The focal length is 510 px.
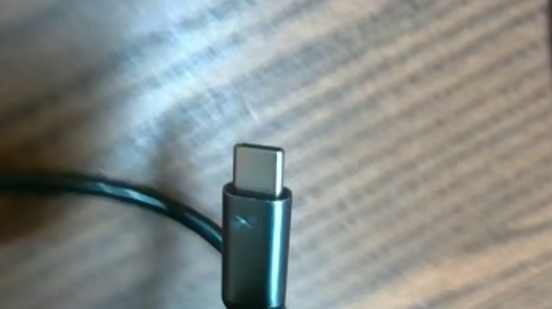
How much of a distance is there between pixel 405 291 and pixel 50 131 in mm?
109

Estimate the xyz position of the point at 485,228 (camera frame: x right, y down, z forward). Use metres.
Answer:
(0.066, 0.024, 0.162)

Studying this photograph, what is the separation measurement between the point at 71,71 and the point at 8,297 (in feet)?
0.17

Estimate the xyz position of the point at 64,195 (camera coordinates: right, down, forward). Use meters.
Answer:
(-0.048, 0.009, 0.113)

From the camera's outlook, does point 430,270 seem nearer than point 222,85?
No

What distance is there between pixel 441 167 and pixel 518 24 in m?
0.05

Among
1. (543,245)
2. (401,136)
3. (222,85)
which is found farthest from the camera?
(543,245)

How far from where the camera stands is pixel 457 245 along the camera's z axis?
159 millimetres

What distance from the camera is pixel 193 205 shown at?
12.5cm

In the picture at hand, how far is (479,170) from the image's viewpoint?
15.8 centimetres

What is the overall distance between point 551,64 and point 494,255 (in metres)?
0.06

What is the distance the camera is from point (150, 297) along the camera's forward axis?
0.12 meters

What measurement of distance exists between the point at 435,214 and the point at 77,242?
4.00 inches

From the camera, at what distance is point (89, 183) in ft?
0.37

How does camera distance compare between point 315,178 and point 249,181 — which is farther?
point 315,178

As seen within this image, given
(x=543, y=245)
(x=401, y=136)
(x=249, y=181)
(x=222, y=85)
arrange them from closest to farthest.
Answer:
(x=249, y=181) → (x=222, y=85) → (x=401, y=136) → (x=543, y=245)

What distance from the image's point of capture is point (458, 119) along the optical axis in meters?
0.15

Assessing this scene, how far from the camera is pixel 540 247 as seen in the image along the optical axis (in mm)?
173

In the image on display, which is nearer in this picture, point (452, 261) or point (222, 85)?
point (222, 85)

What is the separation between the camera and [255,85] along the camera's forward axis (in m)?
0.13

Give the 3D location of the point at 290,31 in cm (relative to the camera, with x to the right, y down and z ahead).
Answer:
(0.3, -3.1, 12.8)

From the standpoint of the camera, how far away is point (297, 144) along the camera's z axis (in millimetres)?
133
